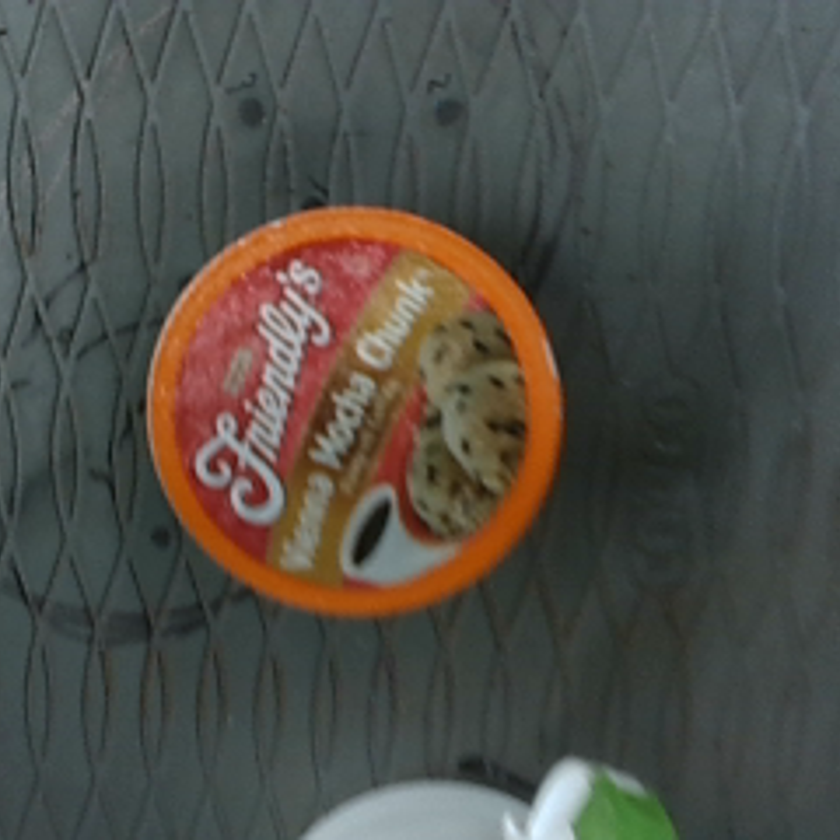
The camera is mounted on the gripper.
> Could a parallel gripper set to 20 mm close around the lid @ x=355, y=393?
no
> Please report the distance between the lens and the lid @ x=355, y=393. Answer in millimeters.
129 mm
